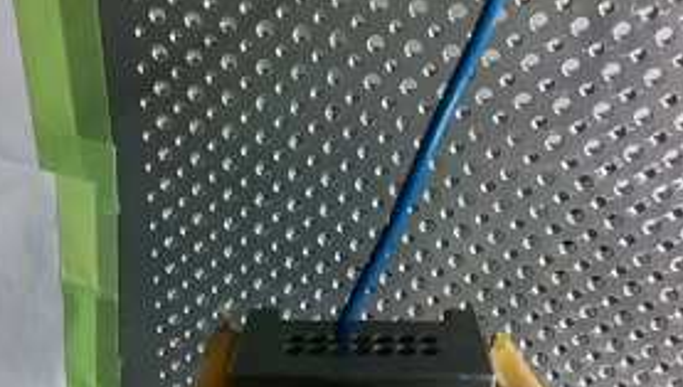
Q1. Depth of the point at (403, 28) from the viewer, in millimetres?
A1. It's about 393 millimetres away.

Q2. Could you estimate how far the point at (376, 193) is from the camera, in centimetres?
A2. Close to 43.0 centimetres.

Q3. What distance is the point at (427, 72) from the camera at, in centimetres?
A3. Its depth is about 39.9 centimetres.

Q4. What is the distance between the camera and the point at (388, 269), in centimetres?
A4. Roughly 44.9 centimetres from the viewpoint.

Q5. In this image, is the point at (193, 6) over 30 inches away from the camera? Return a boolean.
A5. false

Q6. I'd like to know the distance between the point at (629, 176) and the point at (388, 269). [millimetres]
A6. It's about 147 millimetres.

